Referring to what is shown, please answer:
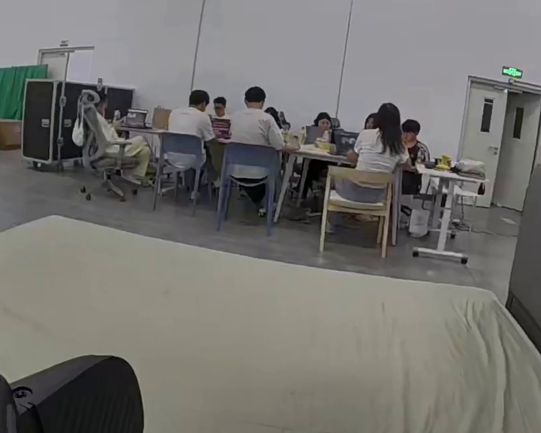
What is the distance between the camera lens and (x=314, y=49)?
5.665 m

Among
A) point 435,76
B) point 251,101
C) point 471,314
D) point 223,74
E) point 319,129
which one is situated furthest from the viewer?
point 223,74

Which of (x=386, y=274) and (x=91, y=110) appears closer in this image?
(x=386, y=274)

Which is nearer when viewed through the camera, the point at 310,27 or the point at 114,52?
the point at 310,27

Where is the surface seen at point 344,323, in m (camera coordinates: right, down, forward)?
(0.199, 0.302, 1.012)

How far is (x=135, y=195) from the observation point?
4348mm

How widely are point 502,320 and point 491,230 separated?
3904 mm

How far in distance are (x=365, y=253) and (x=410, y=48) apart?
3953 millimetres

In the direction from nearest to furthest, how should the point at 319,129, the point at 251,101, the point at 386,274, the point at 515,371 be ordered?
the point at 515,371
the point at 386,274
the point at 251,101
the point at 319,129

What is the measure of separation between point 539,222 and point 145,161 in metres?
4.087

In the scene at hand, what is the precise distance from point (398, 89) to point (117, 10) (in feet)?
18.341

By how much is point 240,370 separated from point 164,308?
1.079 ft

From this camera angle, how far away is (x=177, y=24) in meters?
6.122

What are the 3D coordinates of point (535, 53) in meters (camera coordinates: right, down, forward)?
(4.331, -2.720, 4.735)

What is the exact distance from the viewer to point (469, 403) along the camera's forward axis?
66.2cm

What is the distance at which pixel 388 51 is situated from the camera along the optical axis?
5387 millimetres

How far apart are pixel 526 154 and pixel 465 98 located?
1.611 meters

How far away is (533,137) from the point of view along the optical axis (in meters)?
5.269

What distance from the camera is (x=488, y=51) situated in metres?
4.960

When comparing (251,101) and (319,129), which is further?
(319,129)

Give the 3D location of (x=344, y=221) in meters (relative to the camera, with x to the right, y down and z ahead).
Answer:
(0.821, 0.059, 4.110)

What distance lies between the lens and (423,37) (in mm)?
5187

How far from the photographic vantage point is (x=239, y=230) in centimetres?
343.1
